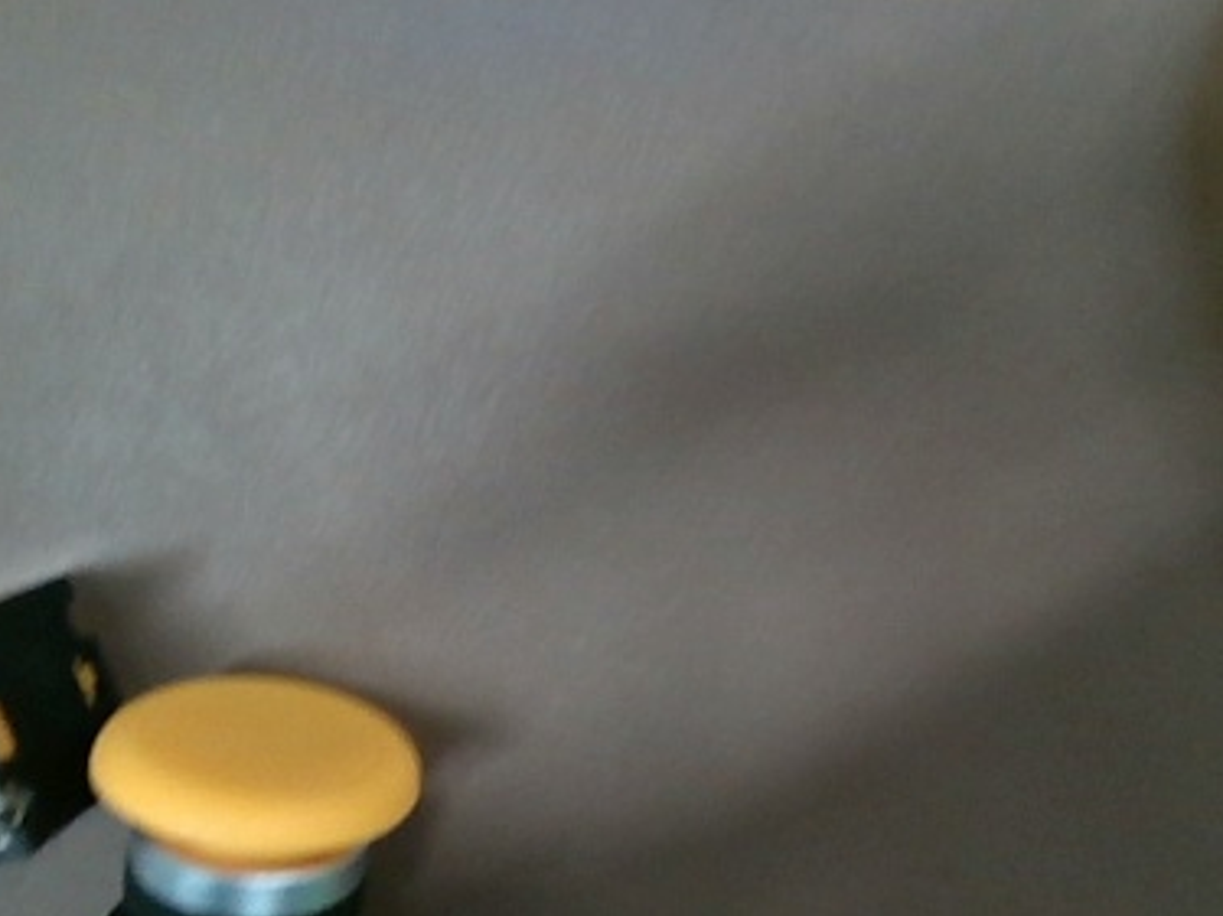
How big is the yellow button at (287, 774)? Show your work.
Physical size ≈ 3.8 cm
Endpoints: (92, 774), (419, 774)
Size in the image = 419 - 92 = 327 px
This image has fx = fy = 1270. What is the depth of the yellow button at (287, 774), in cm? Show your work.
Depth = focal length * physical size / size in the image = 1270 * 3.8 / 327 = 14.8 cm
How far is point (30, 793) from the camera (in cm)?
15.0
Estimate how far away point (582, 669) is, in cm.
17.1
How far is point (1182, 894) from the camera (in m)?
0.172
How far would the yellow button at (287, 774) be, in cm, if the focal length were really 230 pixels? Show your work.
Depth = focal length * physical size / size in the image = 230 * 3.8 / 327 = 2.7 cm
